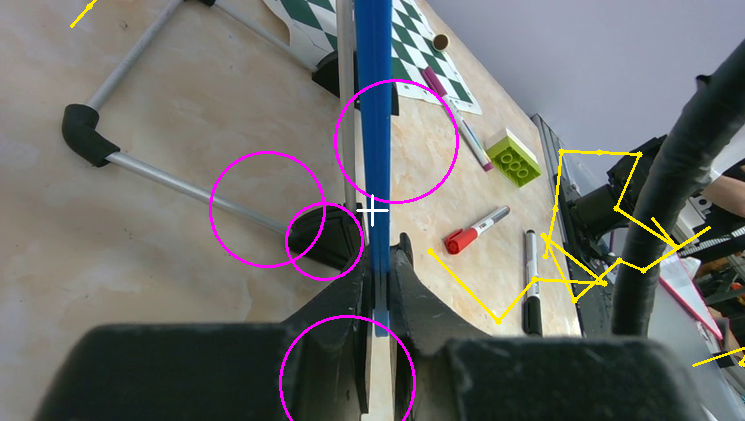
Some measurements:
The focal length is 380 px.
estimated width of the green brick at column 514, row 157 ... 1.6 inches
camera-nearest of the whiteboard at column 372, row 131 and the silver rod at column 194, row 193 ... The whiteboard
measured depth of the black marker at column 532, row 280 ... 13.8 inches
